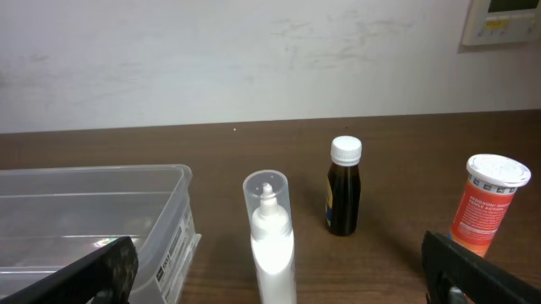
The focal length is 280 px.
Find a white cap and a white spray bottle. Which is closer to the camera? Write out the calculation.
White cap: at (347, 147), depth ≈ 27.4 cm
White spray bottle: at (265, 184), depth ≈ 18.3 cm
Compare the depths: 18.3 < 27.4
Closer: white spray bottle
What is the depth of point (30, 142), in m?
0.62
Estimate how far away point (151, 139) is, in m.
0.59
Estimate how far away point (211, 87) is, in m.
0.61
